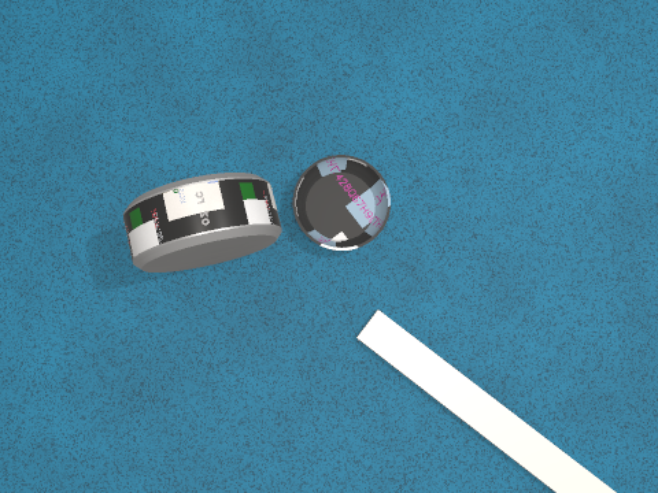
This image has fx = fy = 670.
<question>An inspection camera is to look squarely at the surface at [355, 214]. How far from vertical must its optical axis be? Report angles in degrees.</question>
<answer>0 degrees</answer>
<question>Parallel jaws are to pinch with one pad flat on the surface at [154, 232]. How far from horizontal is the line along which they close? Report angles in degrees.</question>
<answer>58 degrees</answer>
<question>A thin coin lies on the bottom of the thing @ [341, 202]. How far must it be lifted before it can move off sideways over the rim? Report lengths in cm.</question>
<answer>1.1 centimeters</answer>
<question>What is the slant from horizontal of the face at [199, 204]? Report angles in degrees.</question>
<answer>5 degrees</answer>
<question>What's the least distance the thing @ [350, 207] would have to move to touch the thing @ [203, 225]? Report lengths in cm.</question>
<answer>1.7 centimeters</answer>
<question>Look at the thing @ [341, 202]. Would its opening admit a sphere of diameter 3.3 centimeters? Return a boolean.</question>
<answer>True</answer>
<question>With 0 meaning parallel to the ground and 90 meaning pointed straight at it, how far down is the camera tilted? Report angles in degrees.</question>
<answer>81 degrees</answer>
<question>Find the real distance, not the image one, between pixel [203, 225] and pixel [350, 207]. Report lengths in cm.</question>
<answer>11.7 centimeters</answer>
